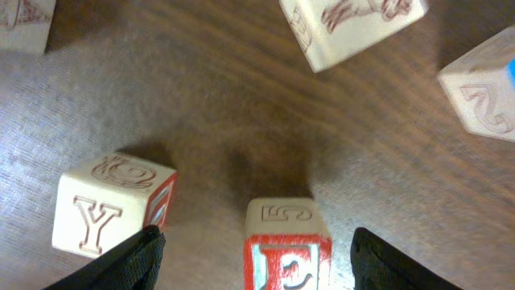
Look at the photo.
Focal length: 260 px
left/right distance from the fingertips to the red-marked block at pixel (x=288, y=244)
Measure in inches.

The horizontal offset in the image from the tool tip to the red-marked block at pixel (x=288, y=244) is 0.5 in to the right.

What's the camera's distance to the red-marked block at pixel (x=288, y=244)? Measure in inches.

Seen from the camera, the red-marked block at pixel (x=288, y=244) lies at a depth of 3.5 in.

